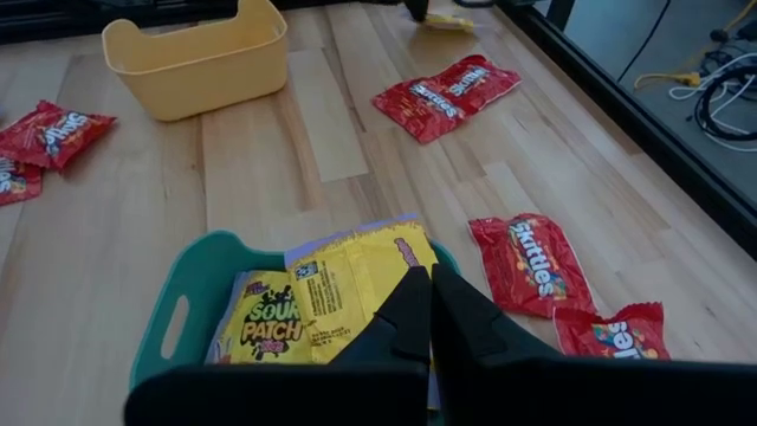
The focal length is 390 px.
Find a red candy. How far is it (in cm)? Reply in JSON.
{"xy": [429, 104], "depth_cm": 36.9}
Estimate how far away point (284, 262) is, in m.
0.21
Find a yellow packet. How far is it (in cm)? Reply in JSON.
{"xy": [348, 268], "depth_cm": 20.6}
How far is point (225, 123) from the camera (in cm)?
36.1
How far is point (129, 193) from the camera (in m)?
0.31
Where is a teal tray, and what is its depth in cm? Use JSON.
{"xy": [217, 256], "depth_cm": 22.5}
